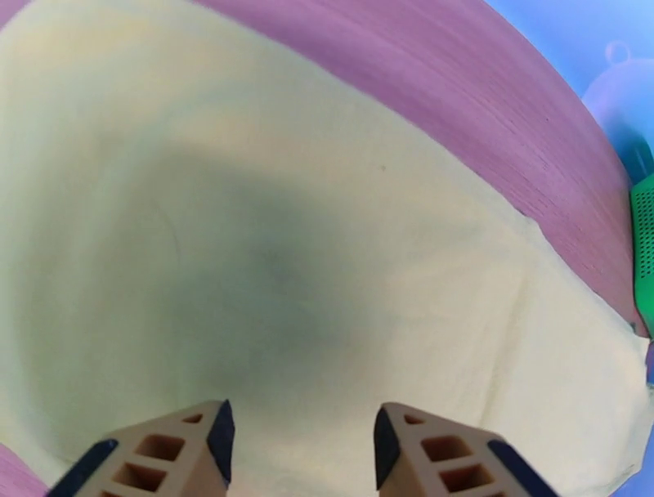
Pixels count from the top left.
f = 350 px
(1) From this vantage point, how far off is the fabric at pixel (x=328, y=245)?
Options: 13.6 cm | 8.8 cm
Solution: 13.6 cm
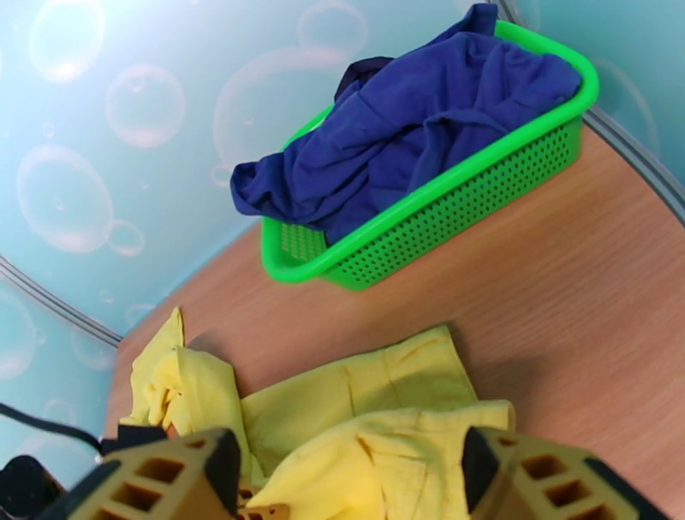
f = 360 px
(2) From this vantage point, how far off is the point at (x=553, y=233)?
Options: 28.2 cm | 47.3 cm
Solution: 28.2 cm
